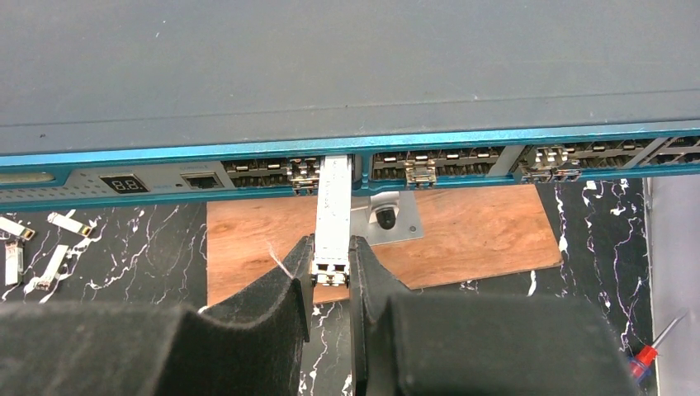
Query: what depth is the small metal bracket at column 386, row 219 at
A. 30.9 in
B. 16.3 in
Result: B. 16.3 in
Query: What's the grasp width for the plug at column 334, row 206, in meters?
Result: 0.013 m.
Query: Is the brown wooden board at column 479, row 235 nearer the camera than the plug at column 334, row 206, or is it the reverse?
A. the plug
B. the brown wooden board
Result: A. the plug
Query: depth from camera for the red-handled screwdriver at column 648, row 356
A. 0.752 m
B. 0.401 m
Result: B. 0.401 m
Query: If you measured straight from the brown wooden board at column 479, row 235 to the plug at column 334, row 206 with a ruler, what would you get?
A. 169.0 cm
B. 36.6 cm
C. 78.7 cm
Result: B. 36.6 cm
